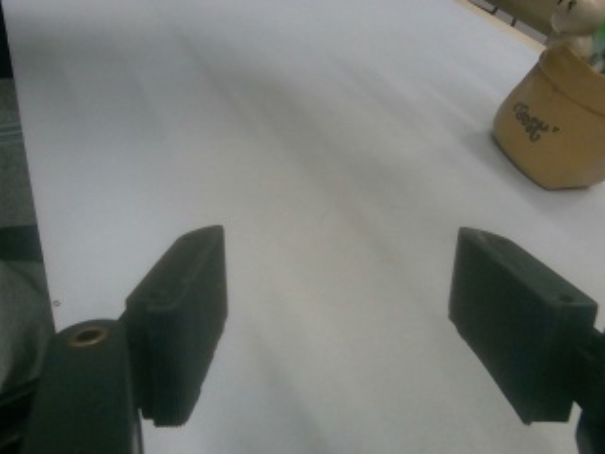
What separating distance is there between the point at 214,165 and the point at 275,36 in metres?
0.19

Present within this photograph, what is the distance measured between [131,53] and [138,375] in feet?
0.97

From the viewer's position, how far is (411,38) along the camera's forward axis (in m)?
0.42

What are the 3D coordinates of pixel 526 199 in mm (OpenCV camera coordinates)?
(145, -18, 265)

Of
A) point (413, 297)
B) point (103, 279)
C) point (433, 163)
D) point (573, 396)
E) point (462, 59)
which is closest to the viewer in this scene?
point (573, 396)

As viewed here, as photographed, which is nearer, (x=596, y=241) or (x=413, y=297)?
(x=413, y=297)

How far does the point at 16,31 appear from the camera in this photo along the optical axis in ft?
0.97

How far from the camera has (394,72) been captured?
356mm

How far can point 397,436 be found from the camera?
15.1 centimetres

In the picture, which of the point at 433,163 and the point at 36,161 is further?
the point at 433,163

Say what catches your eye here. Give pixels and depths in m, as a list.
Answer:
- cup (575, 123): 0.243 m

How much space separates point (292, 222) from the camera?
21.6 cm

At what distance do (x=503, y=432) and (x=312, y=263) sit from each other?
0.342 ft

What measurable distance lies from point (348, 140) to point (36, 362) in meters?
0.26

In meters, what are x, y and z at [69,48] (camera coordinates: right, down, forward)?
(-0.168, -0.129, 0.293)

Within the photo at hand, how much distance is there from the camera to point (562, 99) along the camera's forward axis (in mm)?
245

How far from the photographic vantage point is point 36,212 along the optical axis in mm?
192

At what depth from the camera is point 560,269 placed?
22.6 cm
